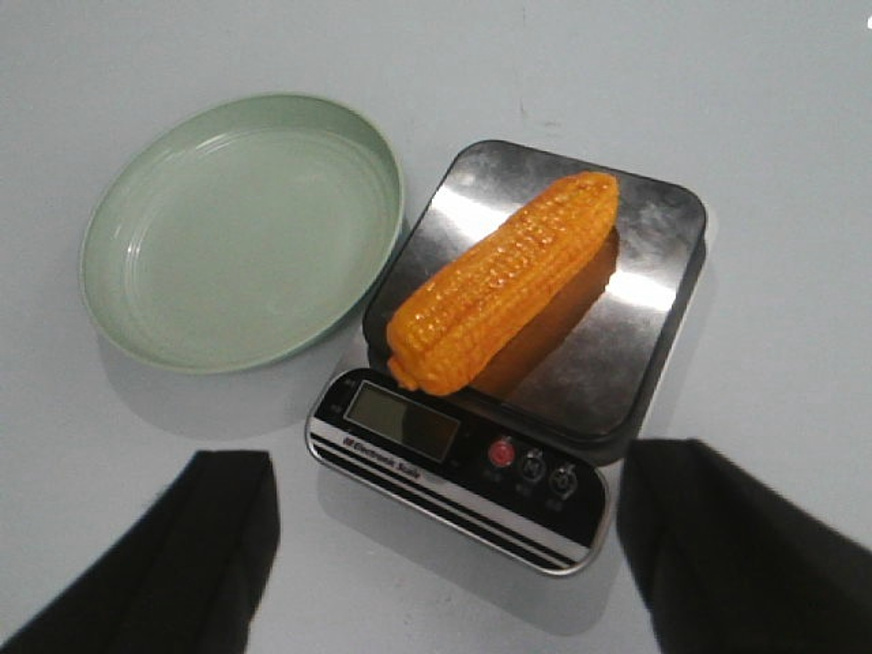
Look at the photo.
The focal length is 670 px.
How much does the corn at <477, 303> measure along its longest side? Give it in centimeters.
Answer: 13.6 cm.
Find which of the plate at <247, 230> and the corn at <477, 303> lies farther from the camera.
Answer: The plate.
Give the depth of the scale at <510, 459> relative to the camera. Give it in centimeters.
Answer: 30.3 cm.
